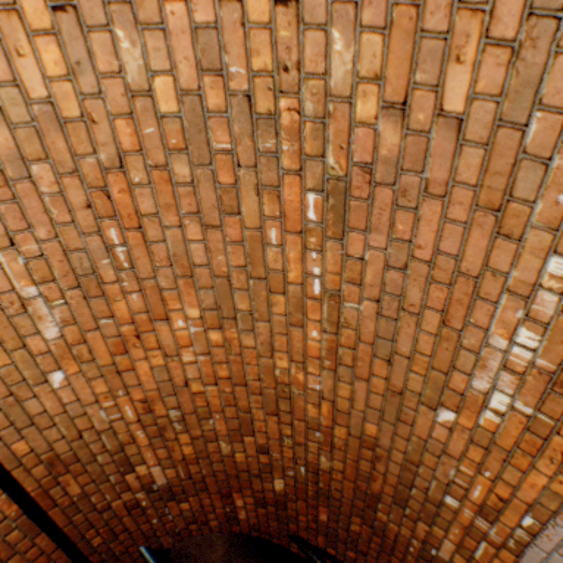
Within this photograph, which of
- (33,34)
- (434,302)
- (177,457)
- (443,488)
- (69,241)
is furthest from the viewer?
(177,457)

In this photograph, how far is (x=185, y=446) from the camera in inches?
139

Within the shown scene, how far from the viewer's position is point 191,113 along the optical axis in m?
1.76

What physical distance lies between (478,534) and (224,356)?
1859mm

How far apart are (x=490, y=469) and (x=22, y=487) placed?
286 cm

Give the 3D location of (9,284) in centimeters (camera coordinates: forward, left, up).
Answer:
(221, 127, -1)

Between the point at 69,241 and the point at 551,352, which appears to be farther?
the point at 69,241

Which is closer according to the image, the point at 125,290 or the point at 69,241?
the point at 69,241

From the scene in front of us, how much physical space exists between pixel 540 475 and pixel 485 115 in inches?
68.0

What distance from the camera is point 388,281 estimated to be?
2071mm

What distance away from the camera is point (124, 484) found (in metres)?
3.67

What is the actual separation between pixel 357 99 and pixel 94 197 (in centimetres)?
118

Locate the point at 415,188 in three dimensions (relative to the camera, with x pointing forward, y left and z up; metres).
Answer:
(1.72, -0.49, 0.34)

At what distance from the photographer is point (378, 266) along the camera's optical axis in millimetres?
2041

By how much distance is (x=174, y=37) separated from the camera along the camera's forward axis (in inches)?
62.0

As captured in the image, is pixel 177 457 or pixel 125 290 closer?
pixel 125 290

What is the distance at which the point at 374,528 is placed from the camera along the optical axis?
150 inches

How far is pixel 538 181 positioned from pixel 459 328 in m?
0.77

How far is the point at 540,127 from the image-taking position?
53.6 inches

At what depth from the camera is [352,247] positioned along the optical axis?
2031 mm

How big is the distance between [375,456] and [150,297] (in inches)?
70.0

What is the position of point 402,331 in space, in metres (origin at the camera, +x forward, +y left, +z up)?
(2.23, -0.57, -0.23)

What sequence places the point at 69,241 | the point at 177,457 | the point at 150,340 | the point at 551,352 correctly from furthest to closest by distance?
the point at 177,457 → the point at 150,340 → the point at 69,241 → the point at 551,352
